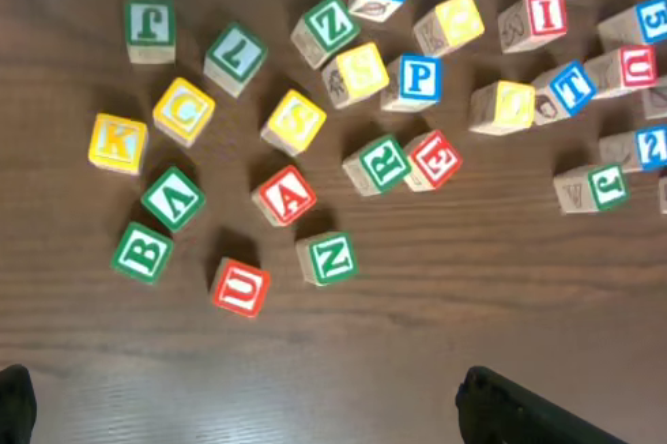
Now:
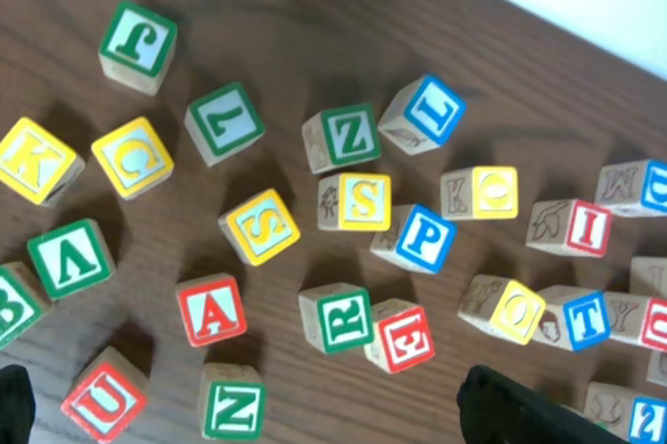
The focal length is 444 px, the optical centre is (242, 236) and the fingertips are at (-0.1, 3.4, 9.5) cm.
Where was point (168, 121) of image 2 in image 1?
[193, 75]
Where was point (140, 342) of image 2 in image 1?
[243, 246]
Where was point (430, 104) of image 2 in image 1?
out of view
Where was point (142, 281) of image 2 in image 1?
[224, 202]
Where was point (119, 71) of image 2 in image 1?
[144, 53]
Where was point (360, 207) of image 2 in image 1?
[361, 76]
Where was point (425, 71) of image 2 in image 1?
out of view
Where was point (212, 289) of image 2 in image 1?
[280, 179]
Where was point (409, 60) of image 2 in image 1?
out of view
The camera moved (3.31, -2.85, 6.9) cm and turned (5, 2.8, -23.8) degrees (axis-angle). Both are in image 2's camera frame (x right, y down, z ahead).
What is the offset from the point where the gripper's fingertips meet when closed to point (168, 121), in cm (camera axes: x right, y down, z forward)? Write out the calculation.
Same point in image 1: (193, 75)
Lens distortion: small
With the camera's turn undone = (193, 75) rotated by (-5, -2.8, 23.8) degrees = (233, 106)
Shift in x = 233 - 168 = 65 px
Pixels from centre = 233 - 242 = -9 px
Depth = (focal length * move right - pixels from centre * move ahead) / shift = (444 * 3.31 - (-9) * 6.9) / 65 = (1469.64 - (-62.1)) / 65 = 1531.74 / 65 = 23.6 cm
Right of the camera = (x - centre x) * depth / focal length = (168 - 242) * 23.6 / 444 = -3.9 cm
Down from the camera = (y - centre y) * depth / focal length = (121 - 236) * 23.6 / 444 = -6.1 cm
Offset = (right, down, depth) - fingertips = (-3.9, -6.1, 23.6) - (-0.1, 3.4, 9.5) = (-3.8, -9.5, 14.1) cm
Between the fingers? no
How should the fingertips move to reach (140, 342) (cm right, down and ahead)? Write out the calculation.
Same point in image 1: (243, 246)
Lens distortion: small
With the camera's turn undone = (243, 246) rotated by (-5, -2.8, 23.8) degrees = (210, 279)
Shift in x = 210 - 140 = 70 px
Pixels from centre = 210 - 242 = -32 px
Depth = (focal length * move right - pixels from centre * move ahead) / shift = (444 * 3.31 - (-32) * 6.9) / 70 = (1469.64 - (-220.8)) / 70 = 1690.44 / 70 = 24.1 cm
Right of the camera = (x - centre x) * depth / focal length = (140 - 242) * 24.1 / 444 = -5.5 cm
Down from the camera = (y - centre y) * depth / focal length = (342 - 236) * 24.1 / 444 = 5.8 cm
Offset = (right, down, depth) - fingertips = (-5.5, 5.8, 24.1) - (-0.1, 3.4, 9.5) = (-5.4, 2.4, 14.6) cm
Between the fingers? no
